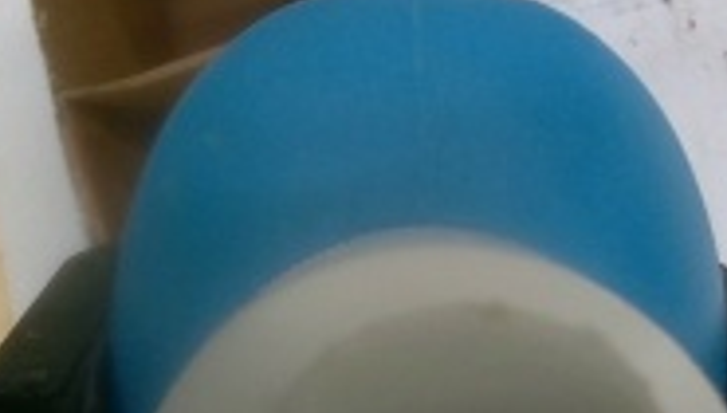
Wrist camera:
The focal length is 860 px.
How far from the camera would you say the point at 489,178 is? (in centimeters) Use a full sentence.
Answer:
The z-distance from the camera to the point at 489,178 is 7.7 cm.
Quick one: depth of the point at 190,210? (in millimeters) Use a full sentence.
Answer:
From the lens, the point at 190,210 is about 80 mm away.
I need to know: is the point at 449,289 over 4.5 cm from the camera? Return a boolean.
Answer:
True
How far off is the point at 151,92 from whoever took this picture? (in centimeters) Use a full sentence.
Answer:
The z-distance from the camera to the point at 151,92 is 30.6 cm.
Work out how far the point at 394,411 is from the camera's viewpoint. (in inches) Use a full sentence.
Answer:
The point at 394,411 appears at a camera distance of 2.3 in.
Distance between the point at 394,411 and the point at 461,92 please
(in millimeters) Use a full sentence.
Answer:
The distance separating the point at 394,411 and the point at 461,92 is roughly 34 mm.
